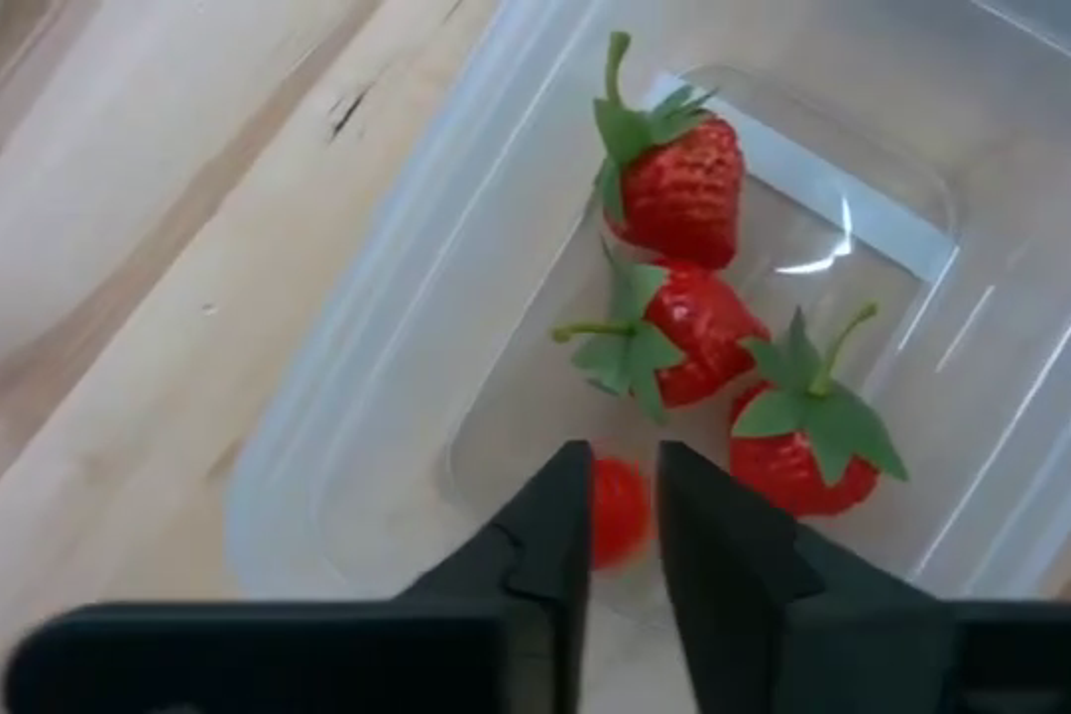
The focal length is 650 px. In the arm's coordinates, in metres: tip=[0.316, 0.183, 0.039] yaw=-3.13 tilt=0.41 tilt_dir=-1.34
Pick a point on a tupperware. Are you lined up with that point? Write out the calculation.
Tupperware: pixel (1048, 316)
Going straight down, the gripper lands at: (635, 455)
Gap right in the image ≈ 0.099 m
Gap up in the image ≈ 0.032 m
Image right, in the arm's axes = (cos(yaw), sin(yaw)) = (cos(-3.13), sin(-3.13)) = (-1.000, -0.012)
Image up, in the arm's axes = (-sin(yaw), cos(yaw)) = (0.012, -1.000)
Move = gap right · image right + gap up · image up = 0.099 · (-1.000, -0.012) + 0.032 · (0.012, -1.000) = (-0.099, -0.033) m
Goal = tip + move = (0.316, 0.183) + (-0.099, -0.033) = (0.217, 0.150) m
Distance to move = √((-0.099)² + (-0.033)²) = 0.104 m
Lined up (within 0.02 m)? 0.104 ≥ 0.02, so no
